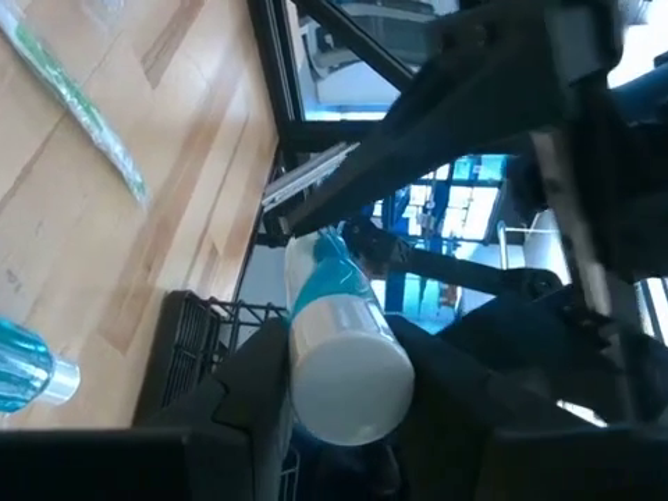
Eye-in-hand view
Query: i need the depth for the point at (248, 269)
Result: approximately 551 mm
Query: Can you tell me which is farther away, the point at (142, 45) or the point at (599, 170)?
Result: the point at (142, 45)
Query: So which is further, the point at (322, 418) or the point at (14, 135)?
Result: the point at (14, 135)
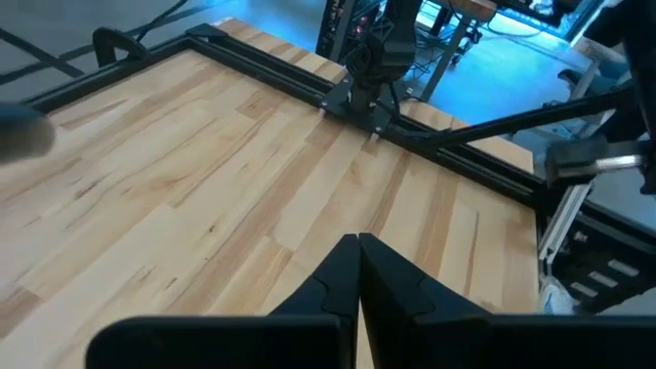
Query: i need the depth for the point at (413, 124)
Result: approximately 631 mm
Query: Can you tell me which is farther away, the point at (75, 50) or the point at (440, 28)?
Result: the point at (440, 28)
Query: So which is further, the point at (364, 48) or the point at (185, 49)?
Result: the point at (185, 49)
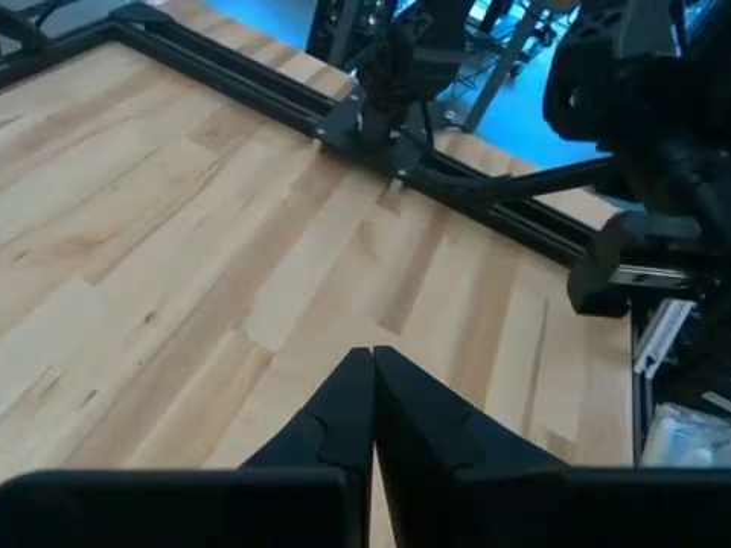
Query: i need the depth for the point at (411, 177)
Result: approximately 600 mm
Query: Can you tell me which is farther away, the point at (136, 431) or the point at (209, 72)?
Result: the point at (209, 72)
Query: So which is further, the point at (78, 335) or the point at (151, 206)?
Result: the point at (151, 206)
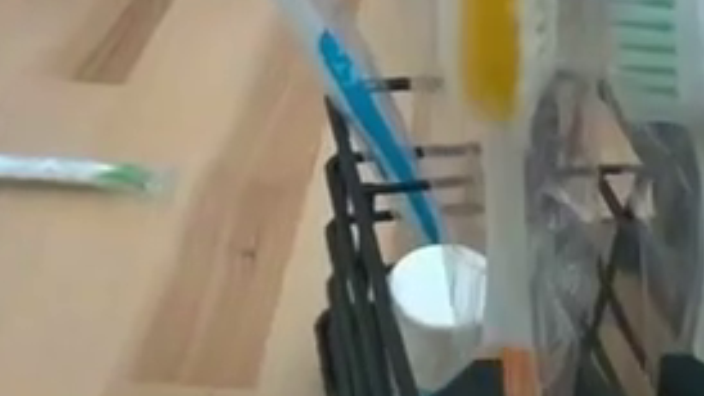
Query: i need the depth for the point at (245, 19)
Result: approximately 435 mm
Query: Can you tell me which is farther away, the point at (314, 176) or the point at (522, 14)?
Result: the point at (314, 176)
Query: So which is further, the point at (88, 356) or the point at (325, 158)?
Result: the point at (325, 158)
